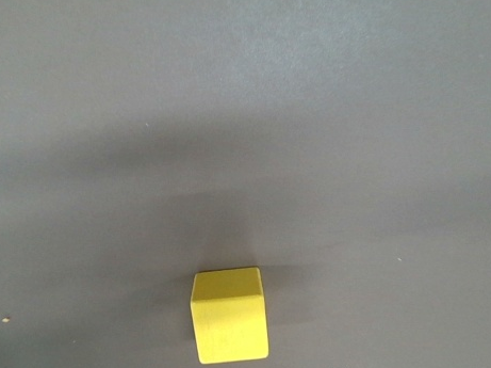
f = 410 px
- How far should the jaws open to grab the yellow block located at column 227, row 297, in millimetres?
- about 48 millimetres
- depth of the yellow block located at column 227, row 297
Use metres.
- about 0.279 metres
